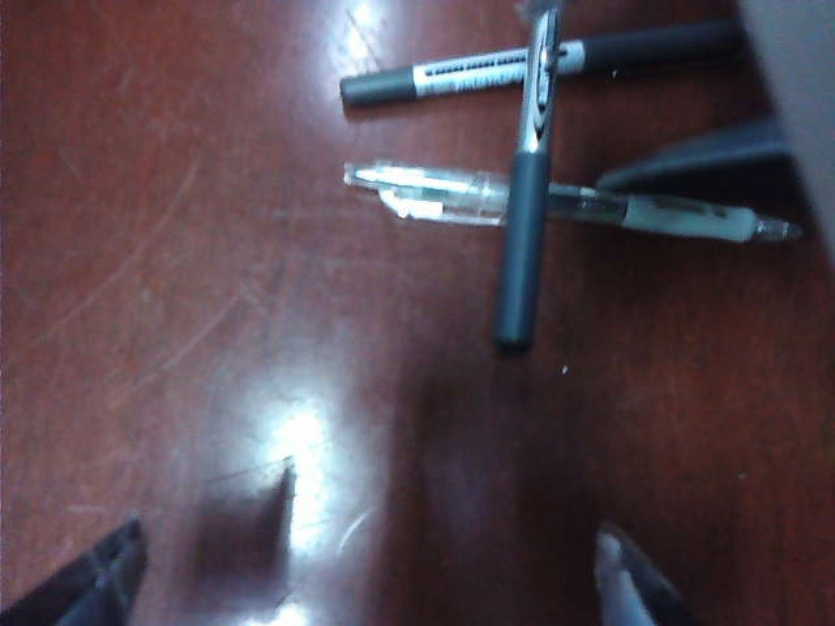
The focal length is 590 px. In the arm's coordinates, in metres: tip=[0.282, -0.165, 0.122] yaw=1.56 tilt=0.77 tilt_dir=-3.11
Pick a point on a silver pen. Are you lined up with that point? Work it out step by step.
Silver pen: at (448, 196)
Going straight down, the gripper lands at: (403, 516)
Gap right in the picture ≈ 0.011 m
Gap up in the picture ≈ 0.095 m
Picture right, in the arm's axes = (cos(yaw), sin(yaw)) = (cos(1.56), sin(1.56)) = (0.011, 1.000)
Picture up, in the arm's axes = (-sin(yaw), cos(yaw)) = (-1.000, 0.011)
Move = gap right × picture right + gap up × picture up = 0.011 × (0.011, 1.000) + 0.095 × (-1.000, 0.011) = (-0.095, 0.012) m
Goal = tip + move = (0.282, -0.165) + (-0.095, 0.012) = (0.187, -0.153) m
Distance to move = √((-0.095)² + 0.012²) = 0.096 m
Lined up (within 0.02 m)? 0.096 ≥ 0.02, so no
